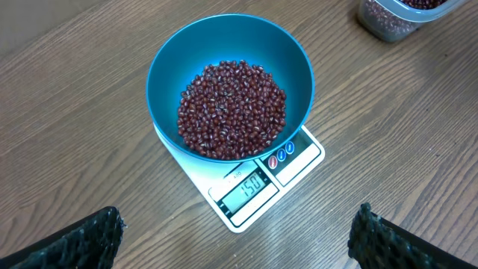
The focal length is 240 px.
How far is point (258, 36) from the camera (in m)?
0.280
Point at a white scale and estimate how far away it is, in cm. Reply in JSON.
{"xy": [243, 187], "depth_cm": 29.2}
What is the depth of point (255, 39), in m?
0.285
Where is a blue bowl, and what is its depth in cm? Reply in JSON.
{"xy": [226, 36], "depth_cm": 28.7}
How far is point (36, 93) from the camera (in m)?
0.361
